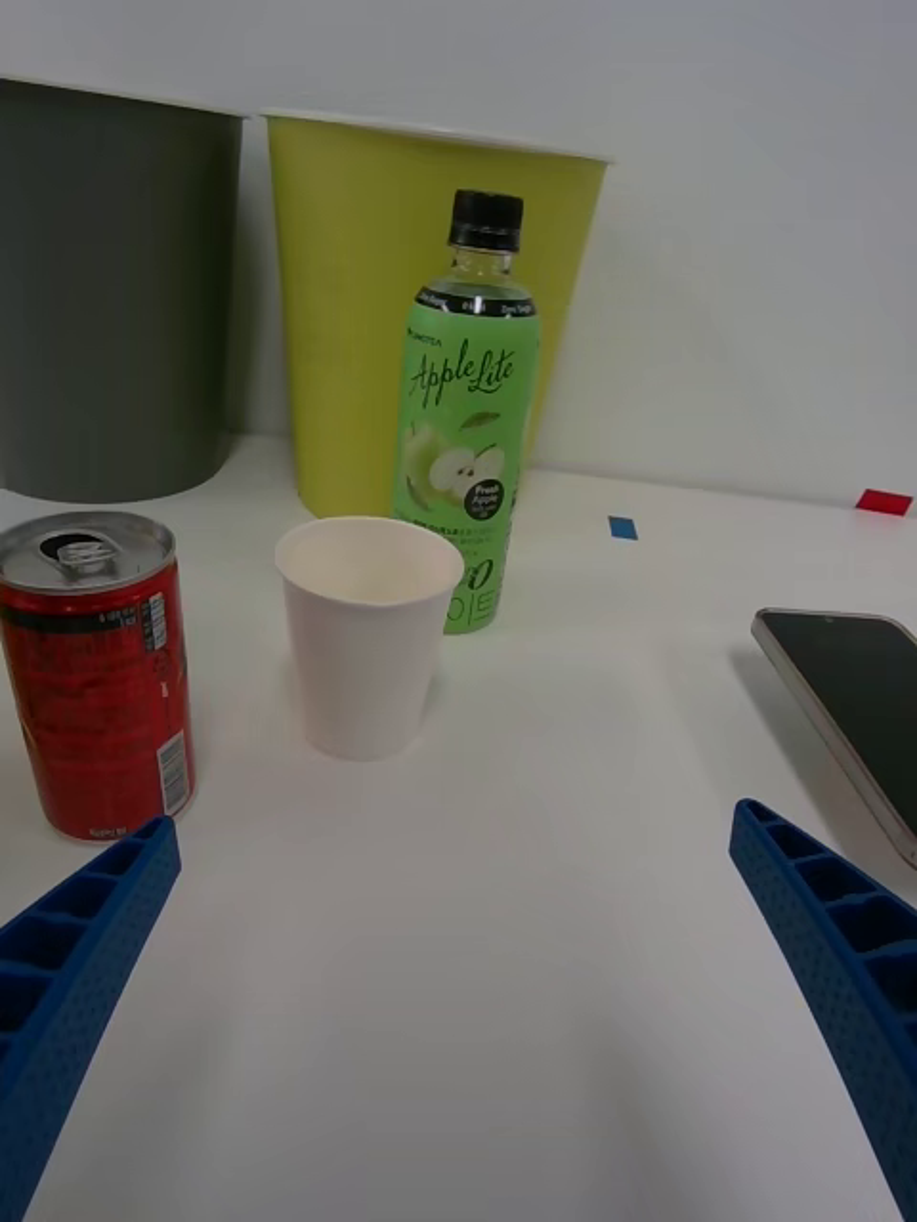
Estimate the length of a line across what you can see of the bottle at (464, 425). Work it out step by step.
Actual span ≈ 20.2 cm
Edge pixels: (446, 630), (485, 193)
Span in pixels = √((485 - 446)² + (630 - 193)²) = 439 px
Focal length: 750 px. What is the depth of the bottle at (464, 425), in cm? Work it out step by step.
Depth = focal length · actual span / span in pixels = 750 · 20.2 / 439 = 34.5 cm
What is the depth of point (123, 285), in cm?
41.8
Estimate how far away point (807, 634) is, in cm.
36.2
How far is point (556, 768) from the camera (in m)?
0.319
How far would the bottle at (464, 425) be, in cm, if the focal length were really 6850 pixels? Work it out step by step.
Depth = focal length · actual span / span in pixels = 6850 · 20.2 / 439 = 315.2 cm
